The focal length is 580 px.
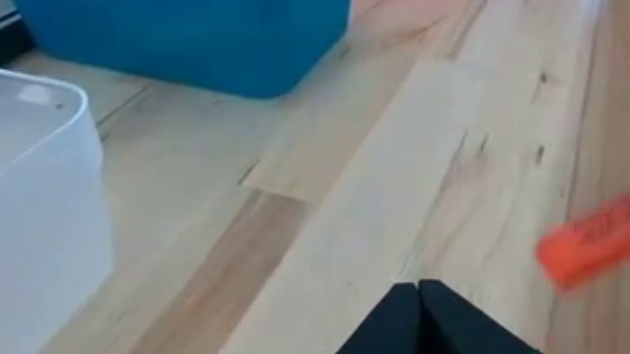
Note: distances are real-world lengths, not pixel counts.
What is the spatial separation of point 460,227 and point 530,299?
4.2cm

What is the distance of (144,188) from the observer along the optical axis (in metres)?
0.257

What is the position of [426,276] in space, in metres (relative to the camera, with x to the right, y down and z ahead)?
(0.041, 0.036, 0.208)

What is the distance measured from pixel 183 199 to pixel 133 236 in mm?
27

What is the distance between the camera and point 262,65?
30.1 cm

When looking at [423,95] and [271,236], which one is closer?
[271,236]

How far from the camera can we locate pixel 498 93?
1.025ft

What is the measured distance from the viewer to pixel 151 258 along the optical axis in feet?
0.729

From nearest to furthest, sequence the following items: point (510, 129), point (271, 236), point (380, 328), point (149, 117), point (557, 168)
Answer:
point (380, 328)
point (271, 236)
point (557, 168)
point (510, 129)
point (149, 117)

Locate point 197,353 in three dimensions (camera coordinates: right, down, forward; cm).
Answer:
(-3.7, 5.7, 18.7)

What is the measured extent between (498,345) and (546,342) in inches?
4.91

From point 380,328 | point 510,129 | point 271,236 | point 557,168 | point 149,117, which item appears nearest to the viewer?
point 380,328

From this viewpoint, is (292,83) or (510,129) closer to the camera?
(510,129)

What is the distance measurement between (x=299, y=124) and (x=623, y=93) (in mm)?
178

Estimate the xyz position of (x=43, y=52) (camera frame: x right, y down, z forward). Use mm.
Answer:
(-162, -74, 364)

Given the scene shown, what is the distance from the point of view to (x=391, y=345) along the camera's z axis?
75 mm

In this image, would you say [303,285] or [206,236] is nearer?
[303,285]

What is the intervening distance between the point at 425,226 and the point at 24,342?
5.74 inches

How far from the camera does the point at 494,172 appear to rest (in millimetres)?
256

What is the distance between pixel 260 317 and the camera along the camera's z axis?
0.197 m

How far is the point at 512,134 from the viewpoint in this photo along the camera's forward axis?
0.280 meters

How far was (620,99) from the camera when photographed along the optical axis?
0.992 feet

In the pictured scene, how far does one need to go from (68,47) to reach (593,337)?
31.3 centimetres
